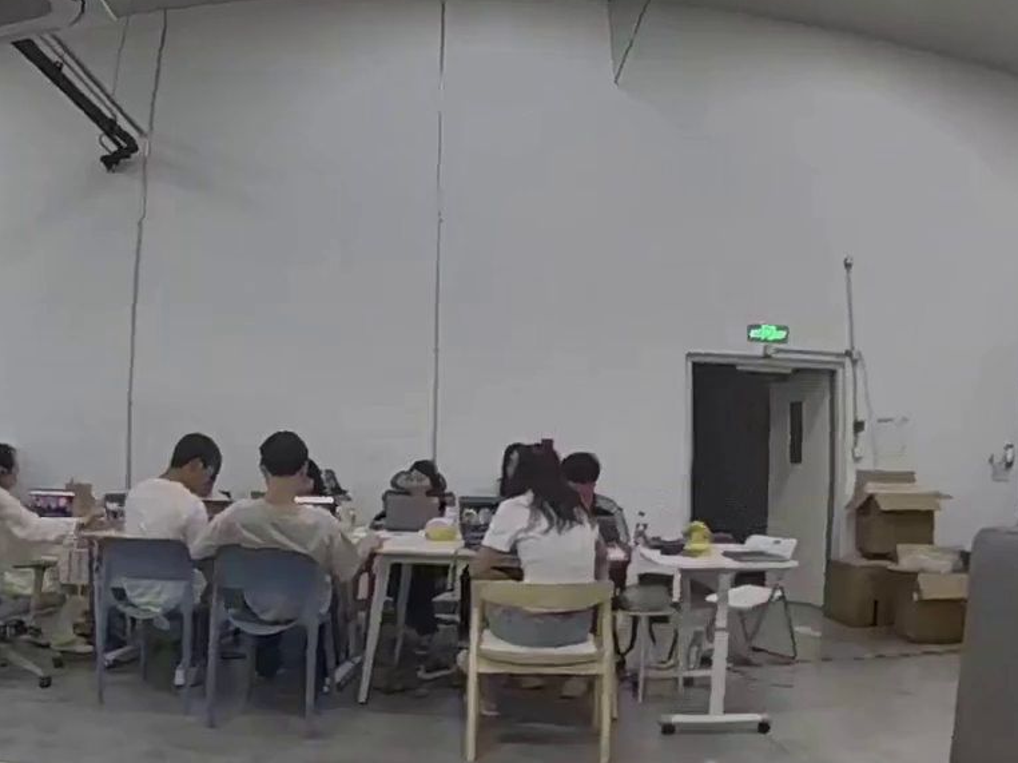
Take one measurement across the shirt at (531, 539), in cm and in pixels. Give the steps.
Real size: about 43.5 cm
Opposite edges: (490, 525), (595, 563)
Apparent size = sqrt((595 - 490)^2 + (563 - 525)^2) = 112 px
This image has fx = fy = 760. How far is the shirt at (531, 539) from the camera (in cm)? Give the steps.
Depth = focal length * real size / apparent size = 760 * 43.5 / 112 = 295.2 cm
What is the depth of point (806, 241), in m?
6.02
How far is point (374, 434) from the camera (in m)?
6.08
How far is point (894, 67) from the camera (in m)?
5.94
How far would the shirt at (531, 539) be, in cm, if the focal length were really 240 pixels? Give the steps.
Depth = focal length * real size / apparent size = 240 * 43.5 / 112 = 93.2 cm
